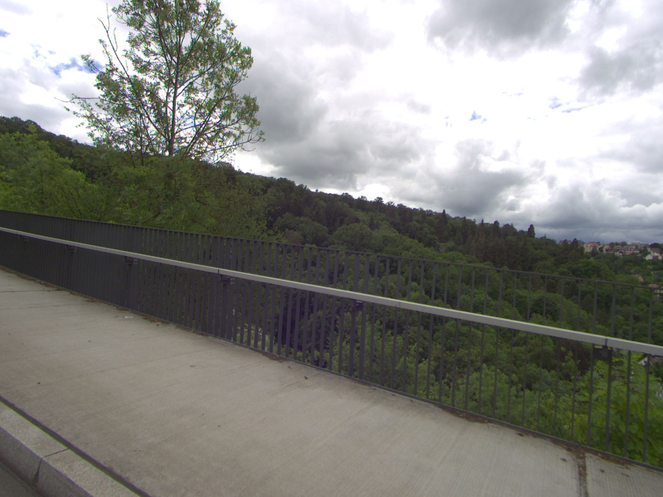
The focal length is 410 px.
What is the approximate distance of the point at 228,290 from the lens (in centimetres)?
534

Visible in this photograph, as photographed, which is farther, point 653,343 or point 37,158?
point 37,158

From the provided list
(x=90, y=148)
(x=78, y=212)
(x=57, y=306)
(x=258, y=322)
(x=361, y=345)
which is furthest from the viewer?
(x=361, y=345)

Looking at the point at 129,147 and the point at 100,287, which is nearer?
the point at 100,287

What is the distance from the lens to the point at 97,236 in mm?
7053

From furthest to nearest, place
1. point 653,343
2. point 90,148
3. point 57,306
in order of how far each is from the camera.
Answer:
1. point 90,148
2. point 57,306
3. point 653,343

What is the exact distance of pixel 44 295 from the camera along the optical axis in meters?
6.83

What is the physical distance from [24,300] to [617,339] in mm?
7647

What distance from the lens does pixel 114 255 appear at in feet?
21.7

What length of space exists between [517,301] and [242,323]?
11.8 meters

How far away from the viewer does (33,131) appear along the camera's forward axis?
1390cm

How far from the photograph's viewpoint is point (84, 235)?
7311mm

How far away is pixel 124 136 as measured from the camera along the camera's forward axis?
10.7 metres

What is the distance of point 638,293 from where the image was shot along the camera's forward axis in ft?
10.4

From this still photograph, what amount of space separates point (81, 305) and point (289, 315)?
387cm

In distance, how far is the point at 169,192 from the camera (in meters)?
8.63

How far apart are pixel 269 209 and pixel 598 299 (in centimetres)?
1026

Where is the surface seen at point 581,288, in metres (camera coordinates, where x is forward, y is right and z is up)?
(3.31, 2.01, -0.31)

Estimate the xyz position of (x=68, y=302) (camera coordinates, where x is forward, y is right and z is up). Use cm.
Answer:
(652, -426, -84)

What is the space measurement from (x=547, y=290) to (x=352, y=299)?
174cm

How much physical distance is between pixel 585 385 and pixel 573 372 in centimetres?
112

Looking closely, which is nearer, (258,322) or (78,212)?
(78,212)

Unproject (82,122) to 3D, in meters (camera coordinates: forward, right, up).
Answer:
(11.03, -6.74, 3.27)
